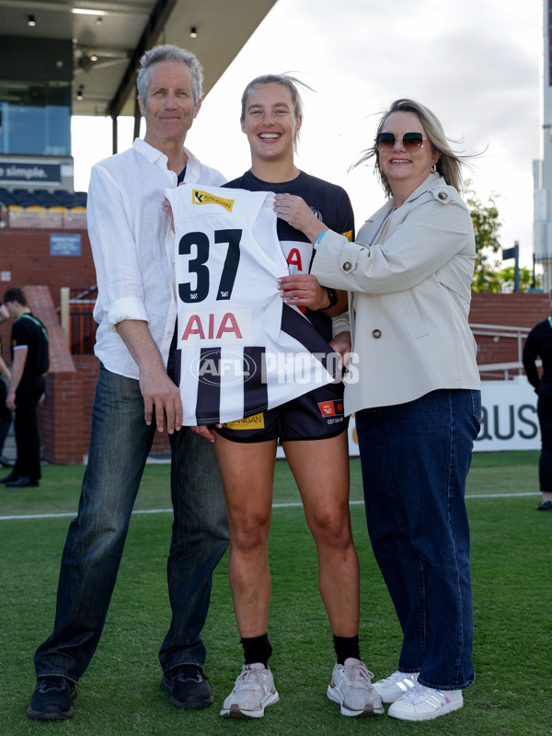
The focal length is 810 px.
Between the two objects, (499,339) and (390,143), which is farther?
(499,339)

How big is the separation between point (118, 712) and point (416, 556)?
1.11m

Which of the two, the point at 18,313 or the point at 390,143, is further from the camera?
the point at 18,313

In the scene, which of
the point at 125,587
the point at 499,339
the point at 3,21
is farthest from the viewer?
the point at 3,21

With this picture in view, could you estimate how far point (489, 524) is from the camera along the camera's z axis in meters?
6.05

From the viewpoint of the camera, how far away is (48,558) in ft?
16.7

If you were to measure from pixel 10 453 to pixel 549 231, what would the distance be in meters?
52.1

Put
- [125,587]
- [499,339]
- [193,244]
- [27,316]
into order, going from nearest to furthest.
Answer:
[193,244]
[125,587]
[27,316]
[499,339]

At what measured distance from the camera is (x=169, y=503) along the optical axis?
7.28m

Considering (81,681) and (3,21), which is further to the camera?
(3,21)

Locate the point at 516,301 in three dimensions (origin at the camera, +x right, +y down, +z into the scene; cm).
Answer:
(532, -147, 1798)

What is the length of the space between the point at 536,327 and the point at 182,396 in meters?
5.27

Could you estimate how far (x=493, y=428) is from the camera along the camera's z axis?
35.9ft

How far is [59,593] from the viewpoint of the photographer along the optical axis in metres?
2.71

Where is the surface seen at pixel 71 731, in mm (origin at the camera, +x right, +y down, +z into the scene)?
(-629, 1119, 2500)

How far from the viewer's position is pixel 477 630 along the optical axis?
351 centimetres

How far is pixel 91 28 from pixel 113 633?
24247 millimetres

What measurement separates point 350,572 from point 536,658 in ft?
3.20

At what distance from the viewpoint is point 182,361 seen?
2609 mm

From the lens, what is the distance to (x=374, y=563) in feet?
15.5

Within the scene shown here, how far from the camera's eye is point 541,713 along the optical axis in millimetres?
2611

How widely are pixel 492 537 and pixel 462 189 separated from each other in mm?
3320

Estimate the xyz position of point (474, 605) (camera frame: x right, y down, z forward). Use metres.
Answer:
(0.94, 1.13, 3.86)
